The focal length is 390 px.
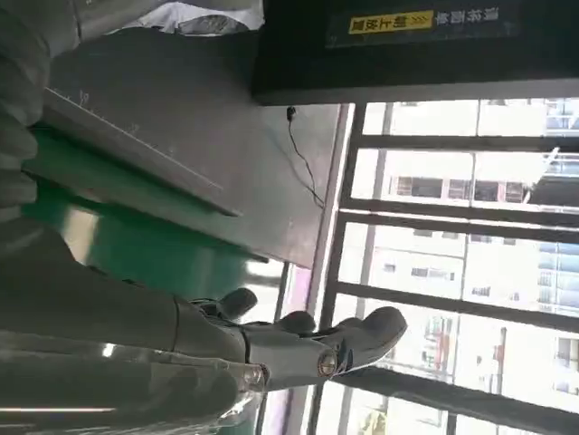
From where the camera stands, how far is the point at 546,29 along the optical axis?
1.183 ft

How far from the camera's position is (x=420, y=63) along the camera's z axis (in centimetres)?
41.1

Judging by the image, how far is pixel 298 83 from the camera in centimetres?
47.7

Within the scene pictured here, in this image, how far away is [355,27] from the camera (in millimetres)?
456

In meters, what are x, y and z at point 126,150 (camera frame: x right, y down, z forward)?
(-0.137, -0.056, 0.334)

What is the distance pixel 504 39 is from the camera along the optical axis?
0.376 m

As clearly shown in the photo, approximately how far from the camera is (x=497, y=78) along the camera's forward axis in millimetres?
373

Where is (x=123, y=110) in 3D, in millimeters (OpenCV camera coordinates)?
(-136, -88, 325)

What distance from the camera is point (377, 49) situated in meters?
0.438

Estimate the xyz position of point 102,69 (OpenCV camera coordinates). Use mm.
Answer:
(-141, -112, 301)

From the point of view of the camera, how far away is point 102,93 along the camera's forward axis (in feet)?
0.997

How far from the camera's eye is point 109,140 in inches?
12.48
